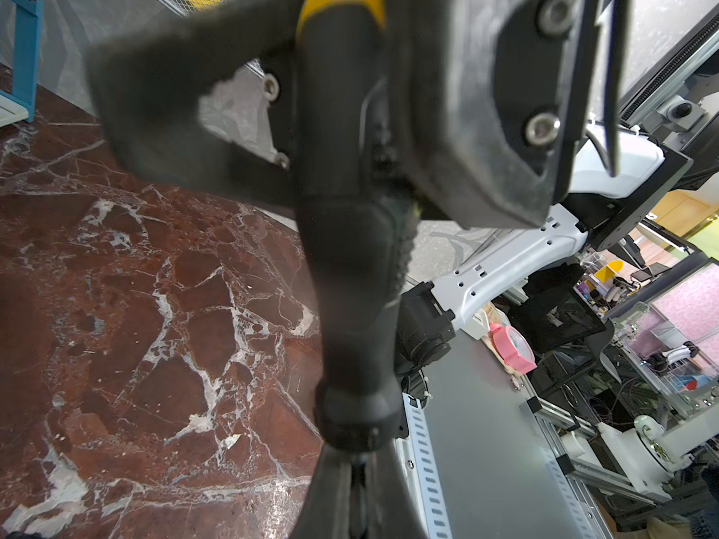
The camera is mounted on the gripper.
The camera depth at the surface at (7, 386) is 0.22 meters.
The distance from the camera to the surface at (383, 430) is 0.07 meters.
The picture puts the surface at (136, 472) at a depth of 0.24 meters.
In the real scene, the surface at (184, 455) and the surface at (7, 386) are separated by 0.14 meters, point to point.
